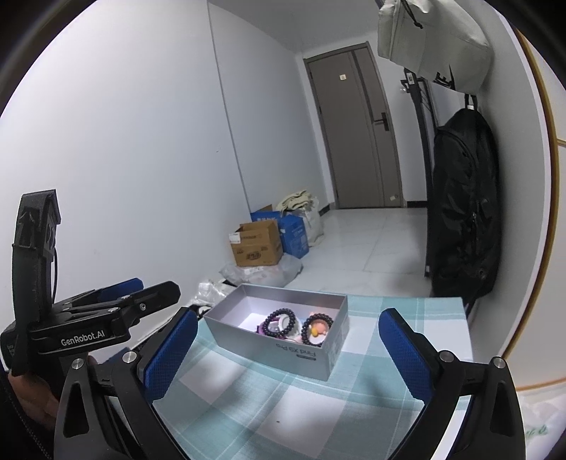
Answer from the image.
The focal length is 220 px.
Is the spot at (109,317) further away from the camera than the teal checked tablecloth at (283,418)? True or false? false
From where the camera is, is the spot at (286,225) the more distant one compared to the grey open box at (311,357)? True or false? true
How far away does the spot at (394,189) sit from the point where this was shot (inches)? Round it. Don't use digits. eighty-six inches
